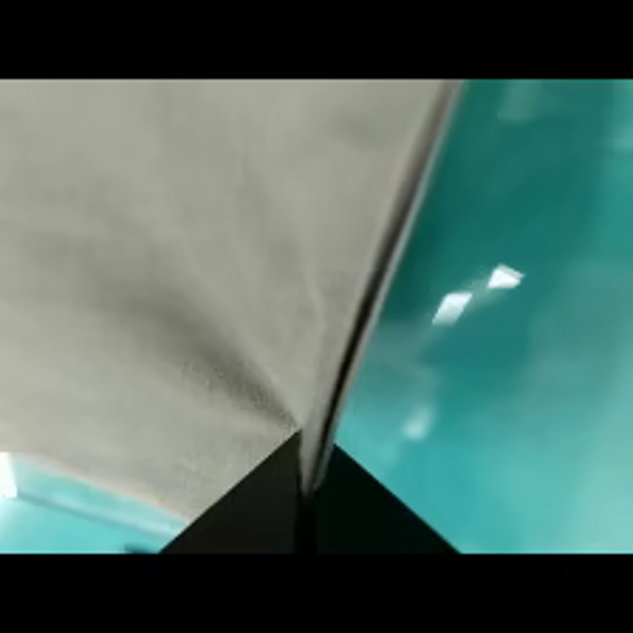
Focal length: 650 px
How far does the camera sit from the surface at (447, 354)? 19.9 centimeters
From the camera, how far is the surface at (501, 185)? 16.9 centimeters
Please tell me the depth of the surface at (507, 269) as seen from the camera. 18.0 centimeters
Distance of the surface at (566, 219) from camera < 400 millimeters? yep
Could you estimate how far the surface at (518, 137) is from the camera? 16.2 centimeters
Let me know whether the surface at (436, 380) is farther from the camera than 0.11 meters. yep
